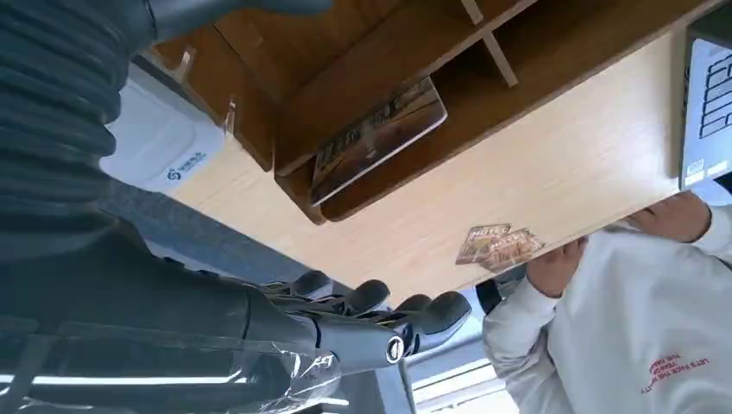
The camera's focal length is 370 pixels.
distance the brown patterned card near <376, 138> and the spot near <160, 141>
The distance is about 0.184m.
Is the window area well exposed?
No, the window at the bottom looks very bright and washed out.
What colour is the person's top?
It is white with small red lettering.
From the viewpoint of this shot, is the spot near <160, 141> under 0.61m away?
yes
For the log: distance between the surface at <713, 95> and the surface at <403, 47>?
The distance is about 0.348m.
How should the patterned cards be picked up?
Slide one to the table edge or lift it gently by a corner, since they look thin and lie flat.
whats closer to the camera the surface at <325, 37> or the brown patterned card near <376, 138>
The brown patterned card near <376, 138>.
